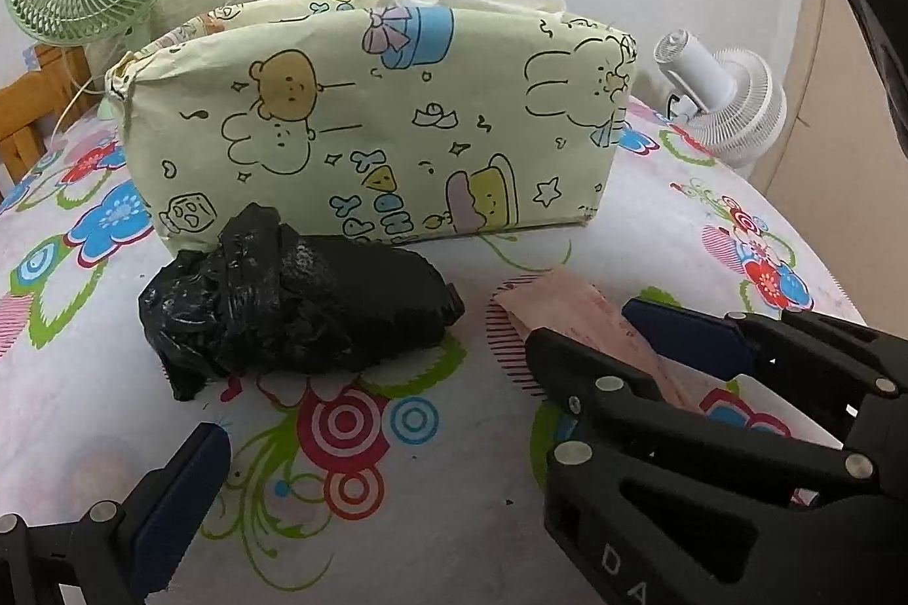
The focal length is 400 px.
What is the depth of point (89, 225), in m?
0.20
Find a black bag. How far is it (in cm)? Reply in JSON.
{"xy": [292, 296], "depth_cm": 11.6}
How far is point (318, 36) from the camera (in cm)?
9.5
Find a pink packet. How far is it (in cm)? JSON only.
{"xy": [574, 306], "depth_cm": 13.9}
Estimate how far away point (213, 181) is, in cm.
12.3
